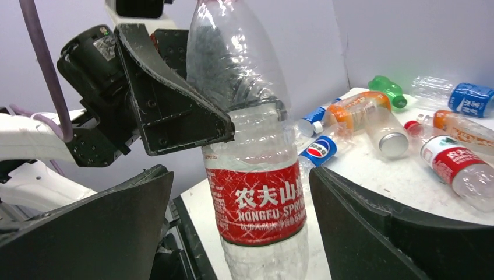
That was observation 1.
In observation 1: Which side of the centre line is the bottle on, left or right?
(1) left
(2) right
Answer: 2
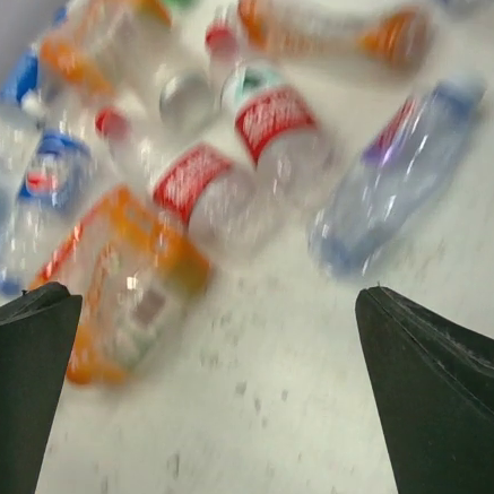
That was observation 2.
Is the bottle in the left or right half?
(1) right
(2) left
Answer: 1
